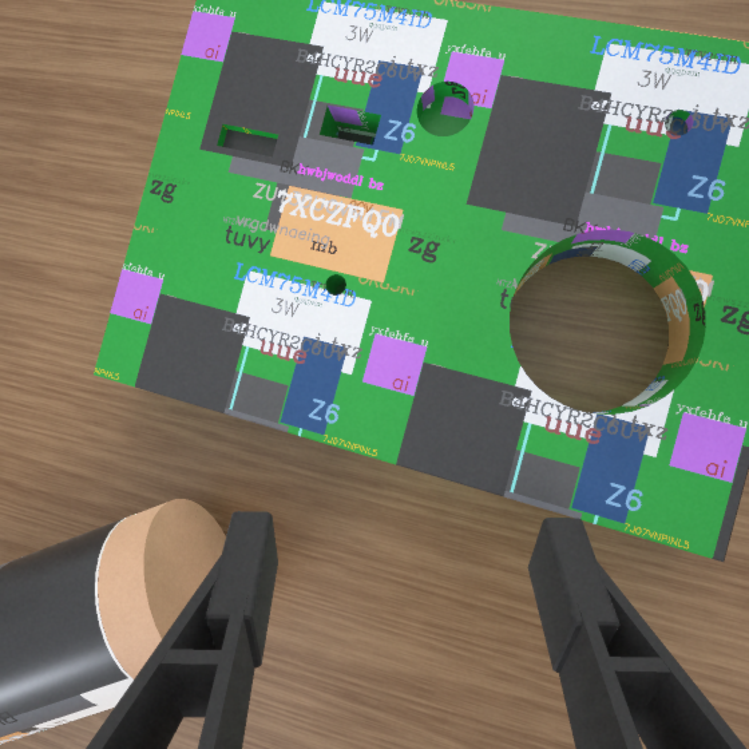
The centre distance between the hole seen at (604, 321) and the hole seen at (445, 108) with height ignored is 81 mm.
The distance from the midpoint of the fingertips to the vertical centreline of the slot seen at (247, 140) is 131 mm.
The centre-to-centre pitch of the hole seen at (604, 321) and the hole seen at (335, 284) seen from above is 80 mm.
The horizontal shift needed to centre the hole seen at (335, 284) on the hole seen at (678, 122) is 109 mm.
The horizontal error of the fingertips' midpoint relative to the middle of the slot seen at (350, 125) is 123 mm.
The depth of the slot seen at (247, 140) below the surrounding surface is 4 mm.
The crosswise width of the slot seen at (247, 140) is 7 mm.
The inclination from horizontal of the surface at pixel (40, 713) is 40 degrees.
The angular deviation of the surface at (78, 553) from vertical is 36 degrees.
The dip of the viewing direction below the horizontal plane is 80 degrees.
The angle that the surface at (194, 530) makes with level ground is 90 degrees.
